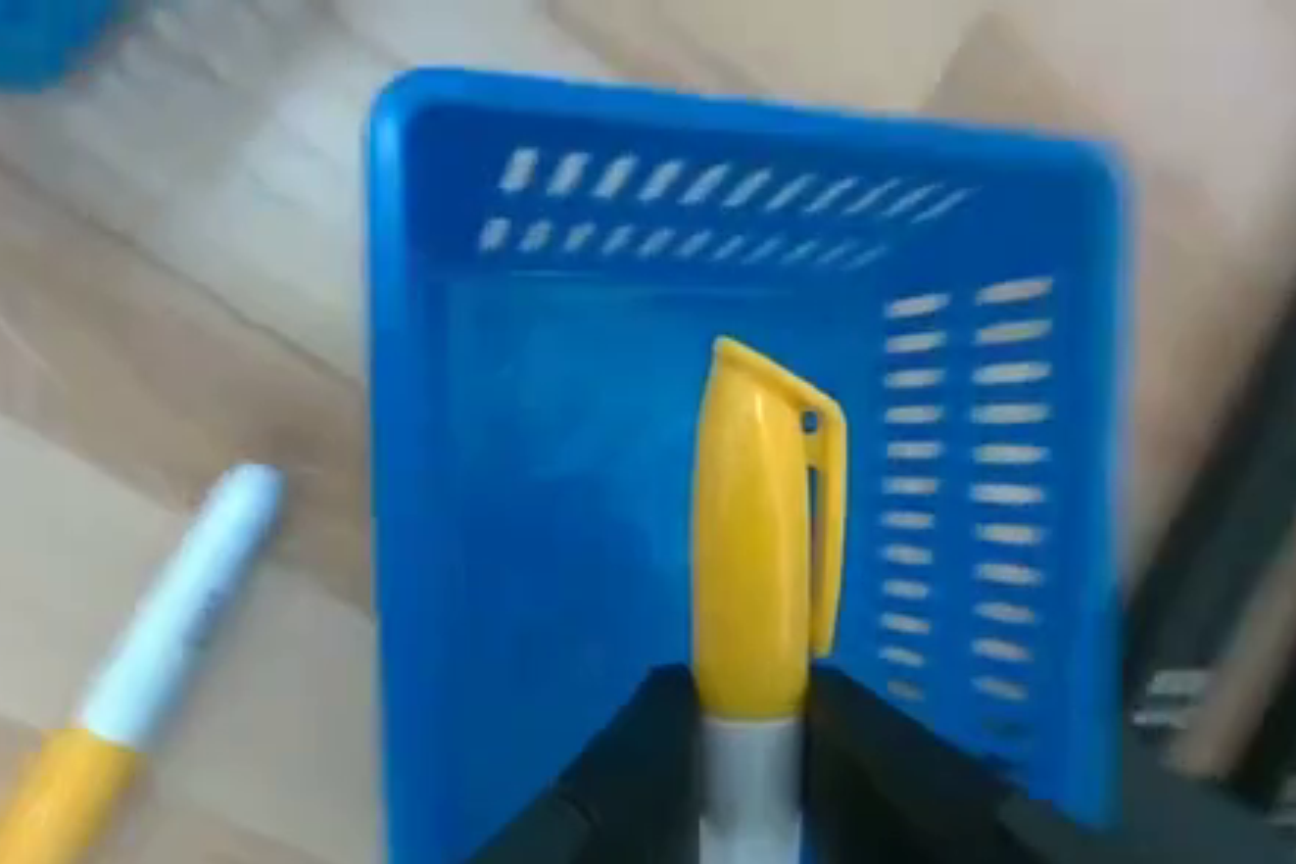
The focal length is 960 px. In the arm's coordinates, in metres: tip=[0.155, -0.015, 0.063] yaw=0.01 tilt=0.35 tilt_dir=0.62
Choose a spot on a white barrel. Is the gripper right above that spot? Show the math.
White barrel: at (742, 750)
Going straight down, the gripper lands at: (748, 698)
Error right in the image ~ -0.005 m
Error up in the image ~ -0.001 m
Image right, in the arm's axes = (cos(yaw), sin(yaw)) = (cos(0.01), sin(0.01)) = (1.000, 0.010)
Image up, in the arm's axes = (-sin(yaw), cos(yaw)) = (-0.010, 1.000)
Move = error right * image right + error up * image up = -0.005 * (1.000, 0.010) + (-0.001) * (-0.010, 1.000) = (-0.005, -0.001) m
Target = tip + move = (0.155, -0.015) + (-0.005, -0.001) = (0.150, -0.016) m
Length of the move = sqrt((-0.005)**2 + (-0.001)**2) = 0.005 m
Lined up (within 0.02 m)? 0.005 < 0.02, so yes
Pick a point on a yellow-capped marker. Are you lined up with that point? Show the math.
Yellow-capped marker: at (744, 556)
Going straight down, the gripper lands at: (748, 698)
Error right in the image ~ -0.005 m
Error up in the image ~ 0.019 m
Image right, in the arm's axes = (cos(yaw), sin(yaw)) = (cos(0.01), sin(0.01)) = (1.000, 0.010)
Image up, in the arm's axes = (-sin(yaw), cos(yaw)) = (-0.010, 1.000)
Move = error right * image right + error up * image up = -0.005 * (1.000, 0.010) + 0.019 * (-0.010, 1.000) = (-0.005, 0.019) m
Target = tip + move = (0.155, -0.015) + (-0.005, 0.019) = (0.150, 0.004) m
Length of the move = sqrt((-0.005)**2 + 0.019**2) = 0.01965 m
Lined up (within 0.02 m)? 0.01965 < 0.02, so yes
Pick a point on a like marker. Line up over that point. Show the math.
Like marker: at (124, 721)
Going straight down, the gripper lands at: (748, 698)
Error right in the image ~ -0.083 m
Error up in the image ~ -0.021 m
Image right, in the arm's axes = (cos(yaw), sin(yaw)) = (cos(0.01), sin(0.01)) = (1.000, 0.010)
Image up, in the arm's axes = (-sin(yaw), cos(yaw)) = (-0.010, 1.000)
Move = error right * image right + error up * image up = -0.083 * (1.000, 0.010) + (-0.021) * (-0.010, 1.000) = (-0.083, -0.022) m
Target = tip + move = (0.155, -0.015) + (-0.083, -0.022) = (0.072, -0.037) m
Length of the move = sqrt((-0.083)**2 + (-0.022)**2) = 0.086 m
Lined up before the move (within 0.02 m)? 0.086 >= 0.02, so no
